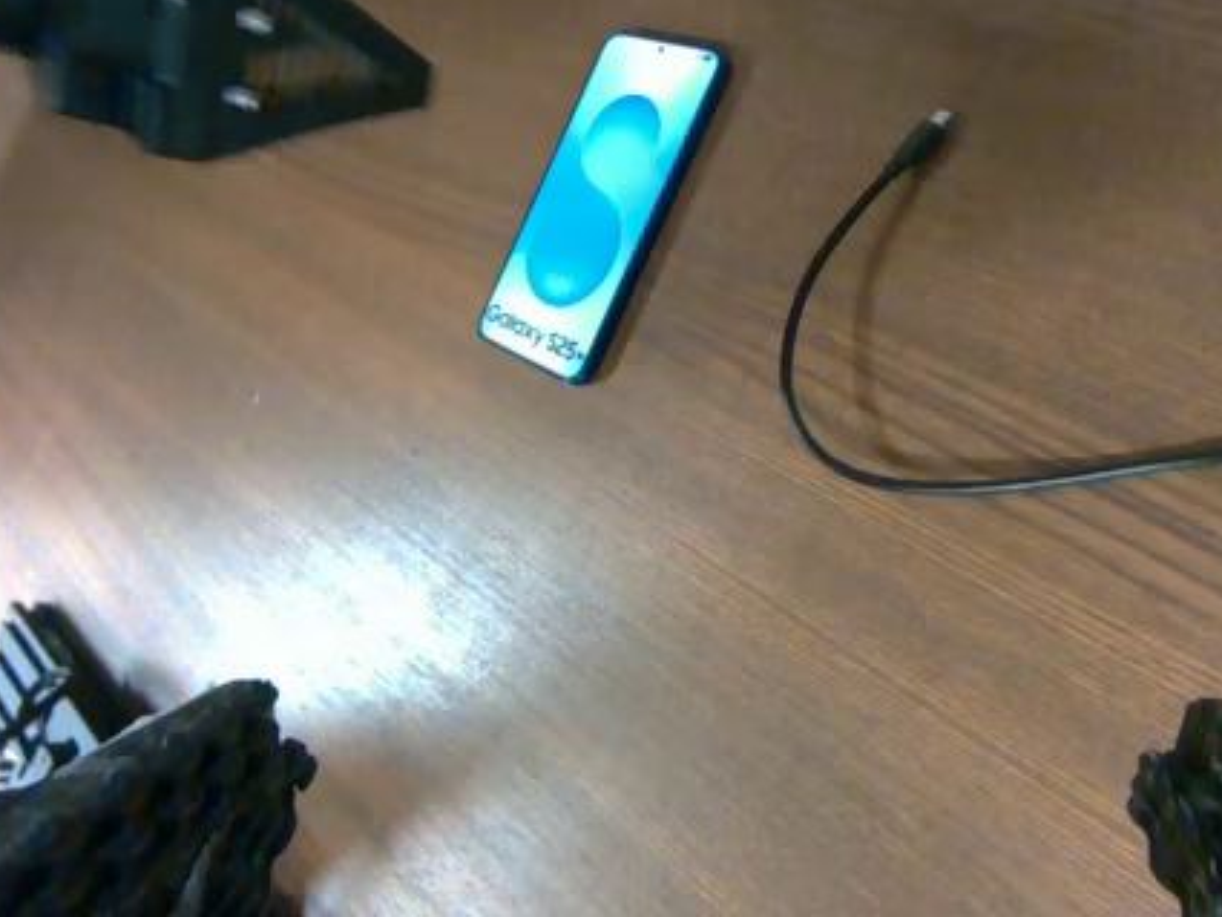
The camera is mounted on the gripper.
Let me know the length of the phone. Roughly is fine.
16cm
